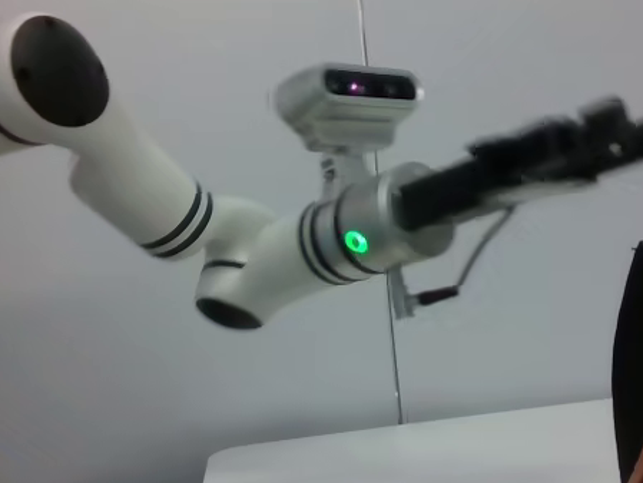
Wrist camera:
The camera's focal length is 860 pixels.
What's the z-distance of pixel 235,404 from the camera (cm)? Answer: 84.8
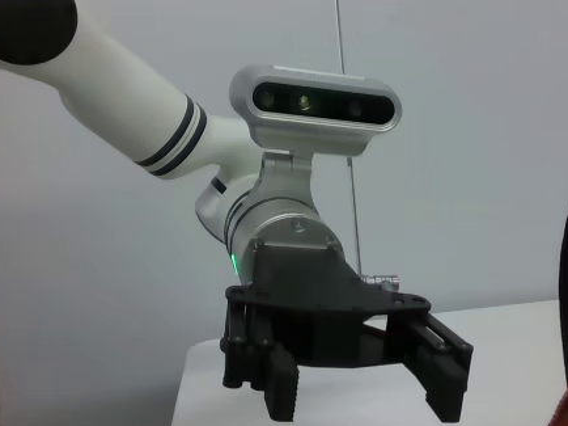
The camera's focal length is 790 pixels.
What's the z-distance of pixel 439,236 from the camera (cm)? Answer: 86.2
